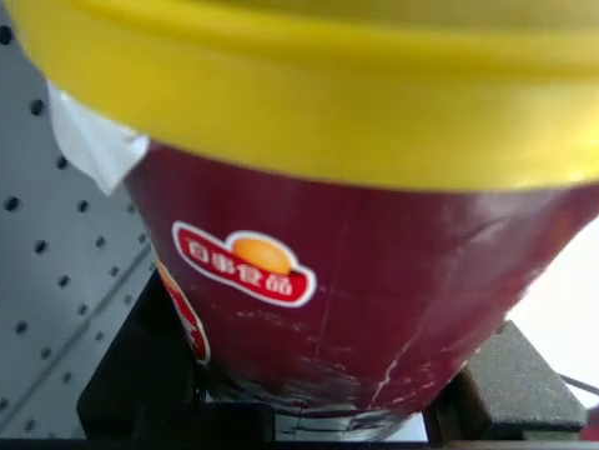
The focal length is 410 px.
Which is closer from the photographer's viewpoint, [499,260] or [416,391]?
[499,260]

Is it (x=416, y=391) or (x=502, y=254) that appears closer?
(x=502, y=254)

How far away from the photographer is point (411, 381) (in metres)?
0.07

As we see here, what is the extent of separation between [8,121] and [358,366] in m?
0.15

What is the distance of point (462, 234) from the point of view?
43mm

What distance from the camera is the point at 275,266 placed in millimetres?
48

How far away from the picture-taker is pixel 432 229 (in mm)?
42

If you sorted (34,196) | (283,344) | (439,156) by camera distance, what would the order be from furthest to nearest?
(34,196), (283,344), (439,156)

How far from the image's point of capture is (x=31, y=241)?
163 mm

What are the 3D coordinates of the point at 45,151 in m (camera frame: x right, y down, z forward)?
(-0.099, -0.029, 0.156)

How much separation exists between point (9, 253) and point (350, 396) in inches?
5.88

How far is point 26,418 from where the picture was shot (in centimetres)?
18.6

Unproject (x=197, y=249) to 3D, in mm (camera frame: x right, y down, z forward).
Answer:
(-12, 3, 50)

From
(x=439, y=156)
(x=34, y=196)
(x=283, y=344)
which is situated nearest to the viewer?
(x=439, y=156)

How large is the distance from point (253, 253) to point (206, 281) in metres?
0.01

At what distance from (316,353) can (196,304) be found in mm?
18

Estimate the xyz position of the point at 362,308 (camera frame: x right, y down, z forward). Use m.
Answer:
(0.008, 0.010, 0.051)

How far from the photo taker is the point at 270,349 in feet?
0.20

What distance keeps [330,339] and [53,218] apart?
158 millimetres

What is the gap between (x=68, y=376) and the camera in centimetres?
20.6

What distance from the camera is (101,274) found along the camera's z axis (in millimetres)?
207

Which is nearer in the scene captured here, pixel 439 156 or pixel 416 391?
pixel 439 156
